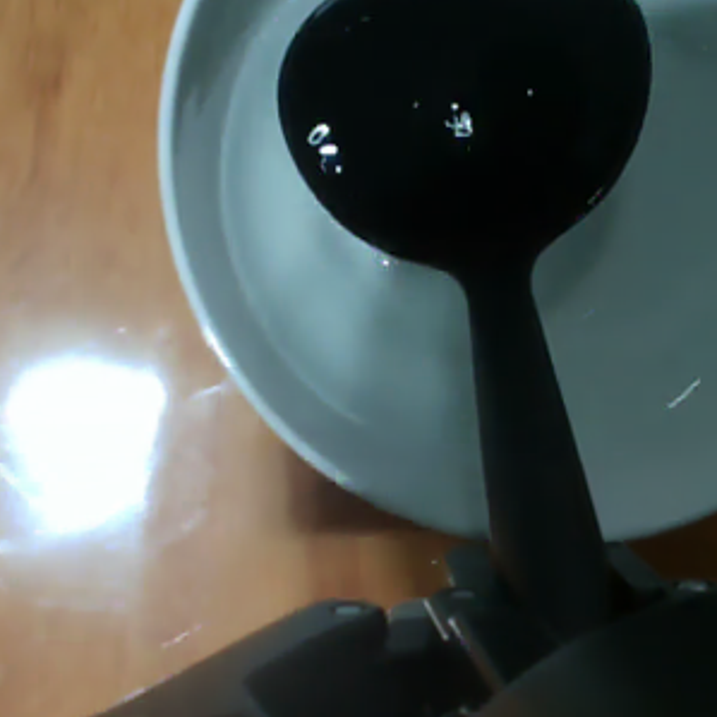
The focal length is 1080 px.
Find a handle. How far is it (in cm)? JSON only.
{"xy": [545, 533], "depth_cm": 15.6}
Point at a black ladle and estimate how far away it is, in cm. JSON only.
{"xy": [466, 77], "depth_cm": 22.6}
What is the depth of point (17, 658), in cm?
30.8
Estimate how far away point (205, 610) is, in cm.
31.4
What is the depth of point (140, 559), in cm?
31.2
